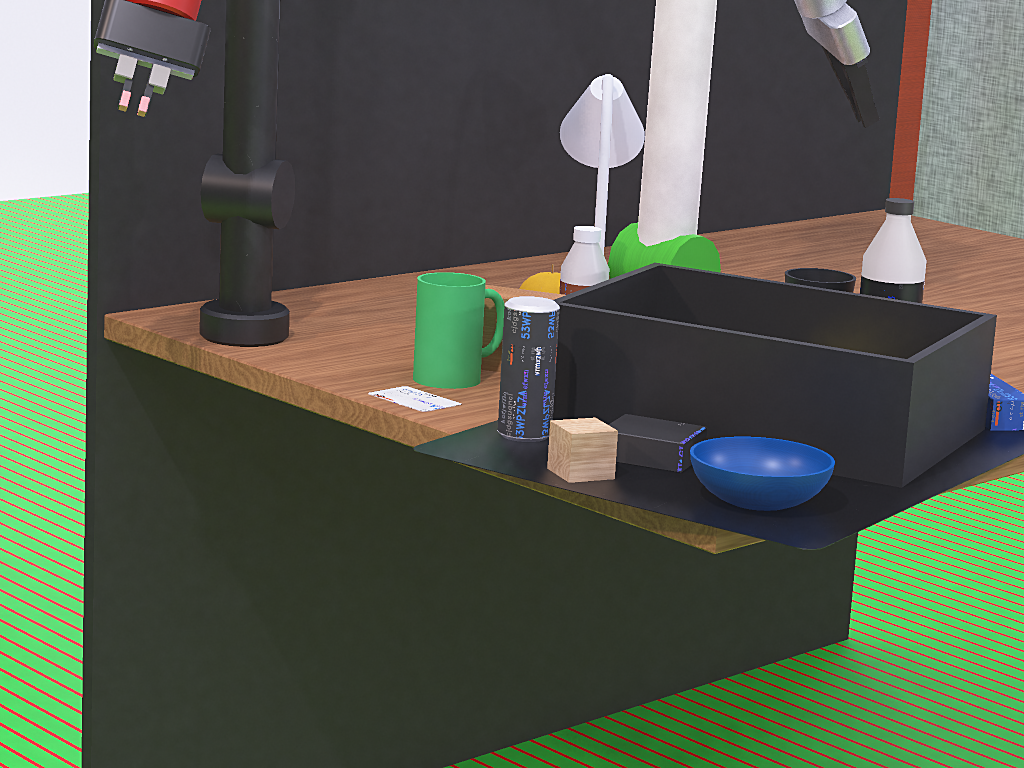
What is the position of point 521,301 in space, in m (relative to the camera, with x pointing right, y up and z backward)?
(0.009, 0.079, -2.388)

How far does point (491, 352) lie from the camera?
264.4cm

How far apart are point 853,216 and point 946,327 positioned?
47.51 inches

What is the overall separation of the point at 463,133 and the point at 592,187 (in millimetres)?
257

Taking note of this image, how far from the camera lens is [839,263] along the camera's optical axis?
11.025 feet

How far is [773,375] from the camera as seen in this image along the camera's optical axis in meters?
2.36

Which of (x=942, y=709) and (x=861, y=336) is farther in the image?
(x=942, y=709)

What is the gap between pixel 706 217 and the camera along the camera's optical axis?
11.534 ft

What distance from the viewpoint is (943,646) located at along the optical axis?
3.97 meters

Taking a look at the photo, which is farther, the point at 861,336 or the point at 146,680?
the point at 146,680

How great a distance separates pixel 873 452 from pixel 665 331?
0.23 meters

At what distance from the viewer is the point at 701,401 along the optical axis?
239.8cm

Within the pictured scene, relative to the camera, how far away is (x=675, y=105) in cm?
268.2

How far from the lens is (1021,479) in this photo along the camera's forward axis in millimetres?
4938

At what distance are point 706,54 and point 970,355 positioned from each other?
1.530 ft

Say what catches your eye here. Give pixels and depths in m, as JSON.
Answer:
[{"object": "mug", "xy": [452, 329], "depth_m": 2.573}, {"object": "can", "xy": [528, 368], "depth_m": 2.380}]

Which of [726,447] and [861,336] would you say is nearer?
[726,447]

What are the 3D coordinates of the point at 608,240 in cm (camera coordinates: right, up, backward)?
(13.1, 19.5, -338.6)
